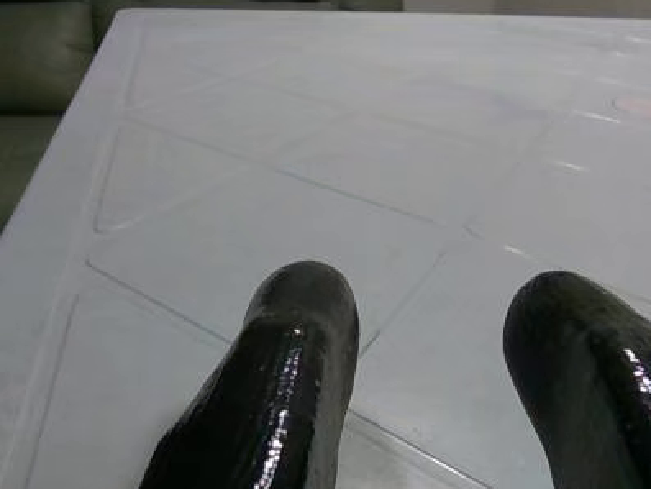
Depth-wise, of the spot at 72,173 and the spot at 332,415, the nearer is the spot at 332,415.
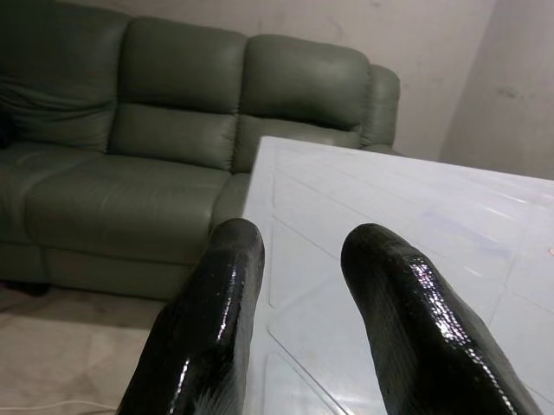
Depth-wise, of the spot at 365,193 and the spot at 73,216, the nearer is the spot at 365,193.
